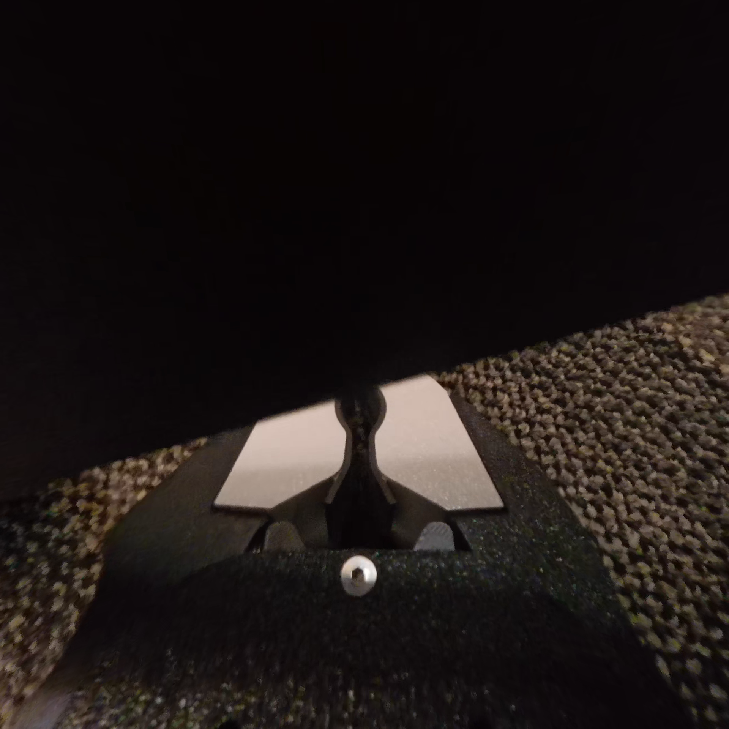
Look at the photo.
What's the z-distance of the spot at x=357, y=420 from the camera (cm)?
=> 13.8
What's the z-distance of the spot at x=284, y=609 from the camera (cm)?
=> 4.6
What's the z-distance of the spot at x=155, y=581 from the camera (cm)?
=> 5.2
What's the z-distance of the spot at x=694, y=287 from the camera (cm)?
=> 4.6
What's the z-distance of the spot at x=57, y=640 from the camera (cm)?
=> 10.6
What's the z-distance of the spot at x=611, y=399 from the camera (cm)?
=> 14.2
